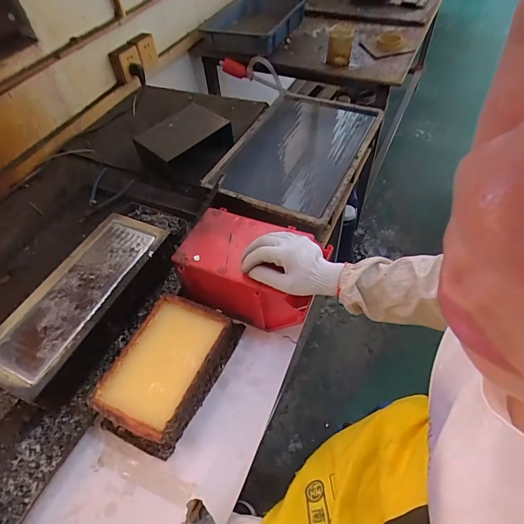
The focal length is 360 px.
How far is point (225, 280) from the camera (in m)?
0.572
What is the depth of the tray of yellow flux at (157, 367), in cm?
56.1
